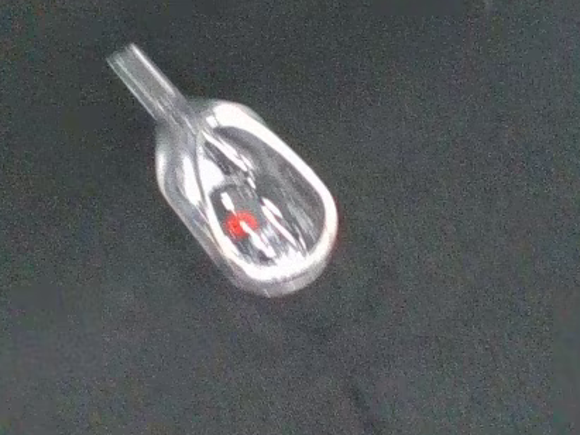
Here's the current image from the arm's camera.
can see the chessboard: N.
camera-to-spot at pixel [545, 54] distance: 11.7 inches.
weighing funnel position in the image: [236, 199]
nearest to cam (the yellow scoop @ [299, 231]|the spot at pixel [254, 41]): Yellow scoop not visible.
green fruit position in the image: Not in view.
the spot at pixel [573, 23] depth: 12.1 inches.
